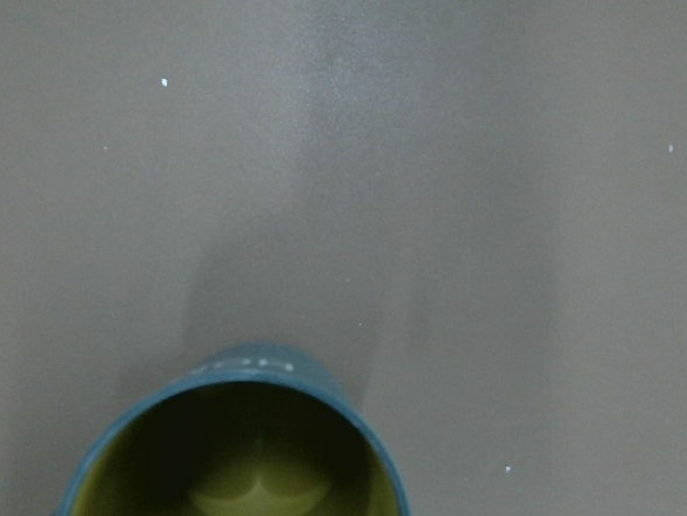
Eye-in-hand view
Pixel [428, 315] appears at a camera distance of 235 millimetres.
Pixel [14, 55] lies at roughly 233 millimetres from the camera.
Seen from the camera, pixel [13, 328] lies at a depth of 223 millimetres.
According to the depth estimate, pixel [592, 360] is 238 millimetres from the camera.
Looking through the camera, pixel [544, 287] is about 239 millimetres away.
